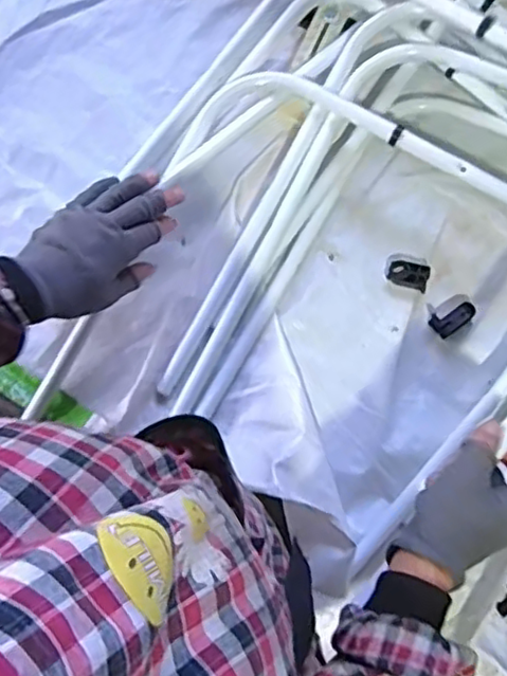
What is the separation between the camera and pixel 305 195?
0.681m

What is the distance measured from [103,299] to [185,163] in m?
0.159

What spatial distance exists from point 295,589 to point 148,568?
314 millimetres

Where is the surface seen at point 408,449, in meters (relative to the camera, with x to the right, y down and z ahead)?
(0.150, 0.109, 0.653)

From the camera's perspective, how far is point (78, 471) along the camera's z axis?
0.832 feet

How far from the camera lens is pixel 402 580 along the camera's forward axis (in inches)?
17.69

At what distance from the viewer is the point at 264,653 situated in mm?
252

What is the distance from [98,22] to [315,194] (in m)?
0.310

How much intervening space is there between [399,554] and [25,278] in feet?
1.158

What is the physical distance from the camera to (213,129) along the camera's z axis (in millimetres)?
657

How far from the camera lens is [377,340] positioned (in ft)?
2.235

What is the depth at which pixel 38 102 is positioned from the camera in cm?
73.2

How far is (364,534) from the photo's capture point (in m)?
0.635

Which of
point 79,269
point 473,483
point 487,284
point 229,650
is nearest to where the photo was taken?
point 229,650

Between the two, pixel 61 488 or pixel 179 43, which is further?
pixel 179 43

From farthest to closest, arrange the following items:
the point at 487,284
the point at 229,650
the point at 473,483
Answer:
the point at 487,284 → the point at 473,483 → the point at 229,650

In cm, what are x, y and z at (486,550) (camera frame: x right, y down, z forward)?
(16.5, 15.2, 47.3)

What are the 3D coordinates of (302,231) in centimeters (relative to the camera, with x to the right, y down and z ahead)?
(4.9, -10.5, 68.4)

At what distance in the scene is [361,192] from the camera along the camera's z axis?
714 mm

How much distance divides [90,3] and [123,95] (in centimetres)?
11.4

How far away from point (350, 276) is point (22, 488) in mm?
510

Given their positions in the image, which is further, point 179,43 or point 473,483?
point 179,43

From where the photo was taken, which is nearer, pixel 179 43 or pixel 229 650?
pixel 229 650
